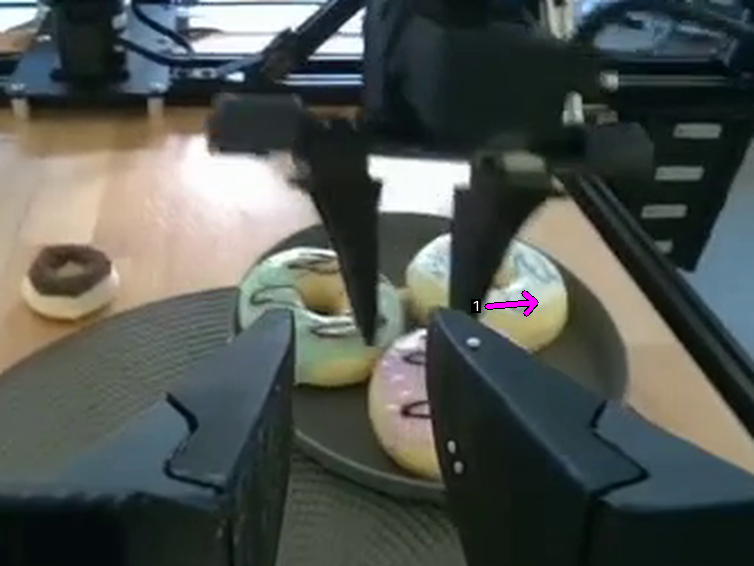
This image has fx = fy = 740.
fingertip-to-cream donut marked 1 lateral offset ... 4.4 inches to the right
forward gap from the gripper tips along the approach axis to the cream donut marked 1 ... 9.6 inches
